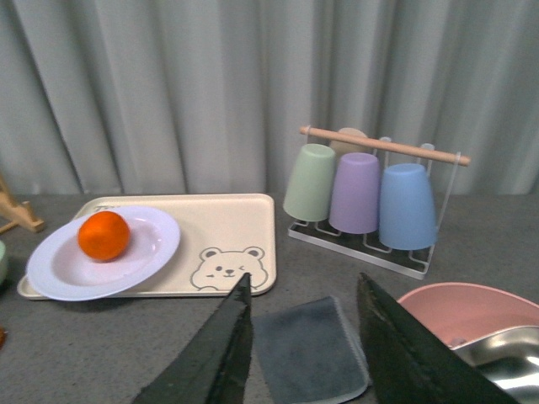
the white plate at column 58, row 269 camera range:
20.0 inches
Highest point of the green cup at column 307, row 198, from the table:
6.6 inches
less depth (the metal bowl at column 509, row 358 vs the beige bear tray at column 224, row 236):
the metal bowl
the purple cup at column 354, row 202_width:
2.6 inches
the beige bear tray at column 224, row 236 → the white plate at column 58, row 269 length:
10.4 inches
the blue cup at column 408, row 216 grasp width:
2.9 inches
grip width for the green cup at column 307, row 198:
2.7 inches
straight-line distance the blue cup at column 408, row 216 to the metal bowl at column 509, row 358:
7.8 inches
